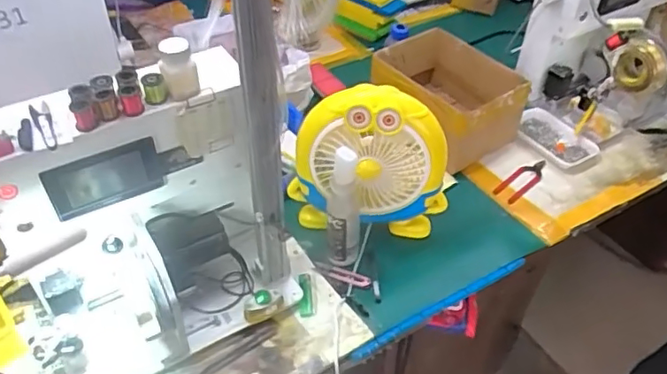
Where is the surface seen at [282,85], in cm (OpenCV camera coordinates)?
(-10.2, -20.4, 115.9)

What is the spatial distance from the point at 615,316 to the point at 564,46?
1.124 meters

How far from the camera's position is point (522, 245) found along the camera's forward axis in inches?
38.97

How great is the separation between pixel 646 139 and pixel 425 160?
600 mm

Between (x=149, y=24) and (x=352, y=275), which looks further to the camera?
(x=149, y=24)

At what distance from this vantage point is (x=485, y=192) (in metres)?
1.101

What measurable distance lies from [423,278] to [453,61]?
558 mm

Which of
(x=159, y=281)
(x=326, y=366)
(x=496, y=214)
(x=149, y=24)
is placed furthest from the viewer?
(x=149, y=24)

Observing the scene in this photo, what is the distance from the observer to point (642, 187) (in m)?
1.125

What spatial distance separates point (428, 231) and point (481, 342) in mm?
477

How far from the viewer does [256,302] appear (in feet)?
2.802

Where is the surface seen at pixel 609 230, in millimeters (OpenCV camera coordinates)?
(876, 137, 1842)

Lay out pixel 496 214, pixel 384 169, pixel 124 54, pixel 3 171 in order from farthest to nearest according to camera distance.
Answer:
pixel 124 54 → pixel 496 214 → pixel 384 169 → pixel 3 171

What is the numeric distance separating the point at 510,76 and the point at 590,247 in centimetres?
89.9

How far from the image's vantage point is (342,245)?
939 millimetres

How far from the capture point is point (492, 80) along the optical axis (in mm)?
1289

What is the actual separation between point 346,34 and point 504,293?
2.338 feet

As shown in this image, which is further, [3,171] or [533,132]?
[533,132]

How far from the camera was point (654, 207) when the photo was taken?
175.4cm

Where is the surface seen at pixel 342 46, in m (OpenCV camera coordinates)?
(0.023, -0.347, 1.428)

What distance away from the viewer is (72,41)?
3.701ft

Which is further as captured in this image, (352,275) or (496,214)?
(496,214)

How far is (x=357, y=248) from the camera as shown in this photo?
95.9 cm
